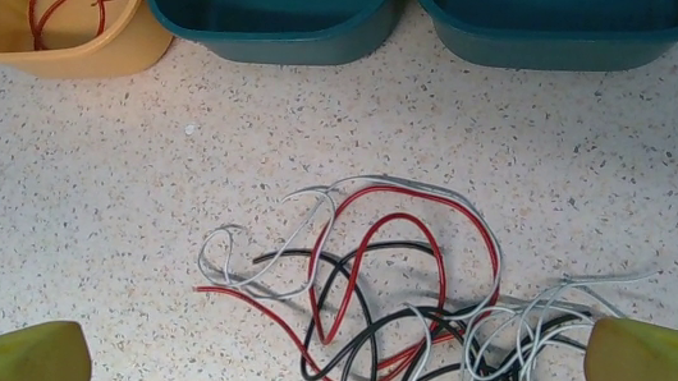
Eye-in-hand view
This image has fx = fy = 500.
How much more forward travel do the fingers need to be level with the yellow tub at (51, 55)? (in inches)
About 9.9 inches along the axis.

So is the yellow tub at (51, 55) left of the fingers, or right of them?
Easy: left.

